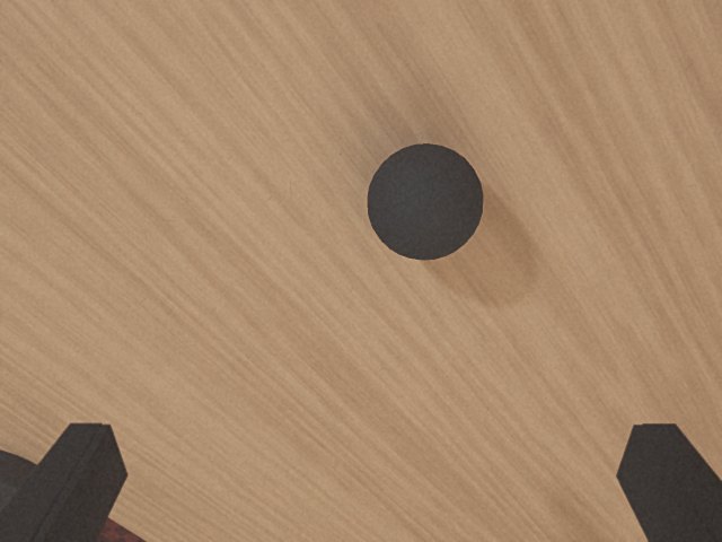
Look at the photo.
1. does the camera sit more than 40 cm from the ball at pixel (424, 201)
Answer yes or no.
no
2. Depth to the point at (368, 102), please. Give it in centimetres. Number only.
20
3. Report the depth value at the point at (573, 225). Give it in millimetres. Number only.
221
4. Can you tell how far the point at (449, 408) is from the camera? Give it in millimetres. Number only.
272
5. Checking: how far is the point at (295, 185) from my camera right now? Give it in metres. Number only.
0.21
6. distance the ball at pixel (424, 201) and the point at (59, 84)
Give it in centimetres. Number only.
14
